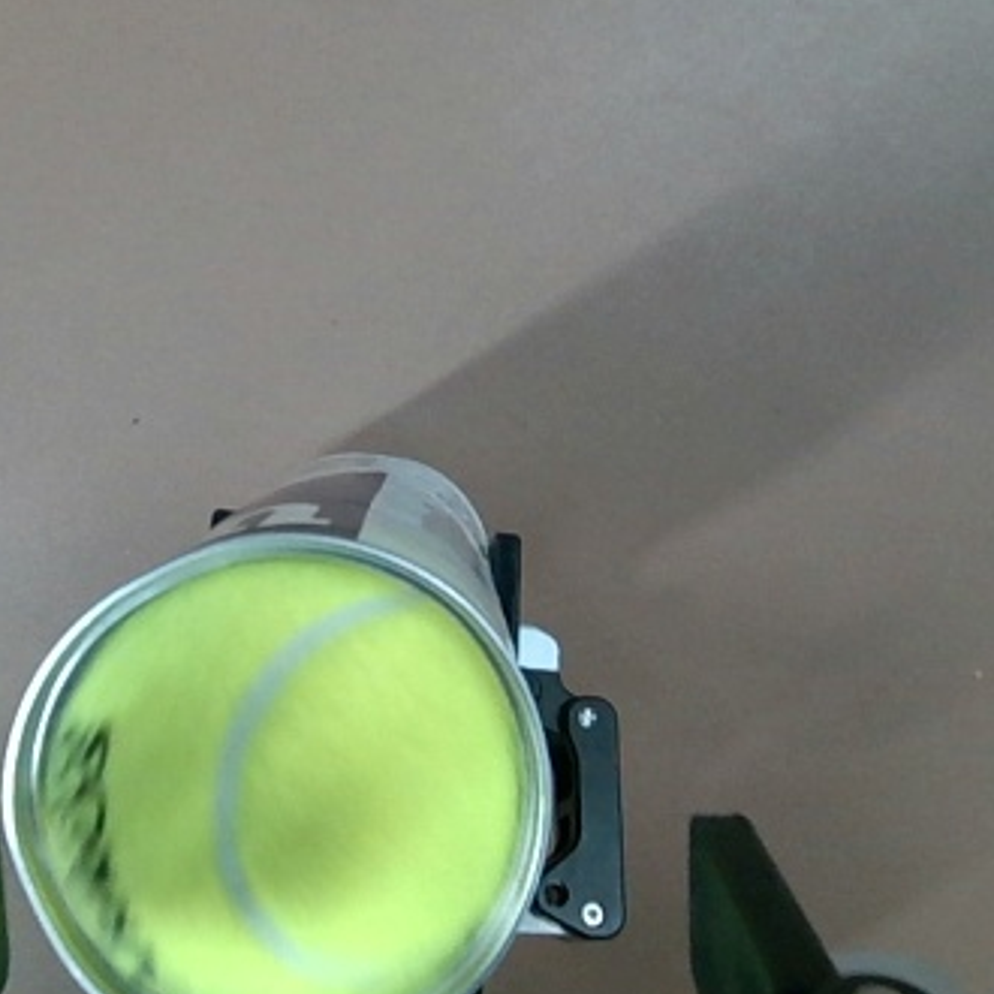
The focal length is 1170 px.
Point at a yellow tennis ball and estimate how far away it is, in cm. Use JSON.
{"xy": [284, 805], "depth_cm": 16.5}
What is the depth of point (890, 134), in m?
0.347
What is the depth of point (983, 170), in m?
0.346
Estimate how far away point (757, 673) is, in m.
0.367
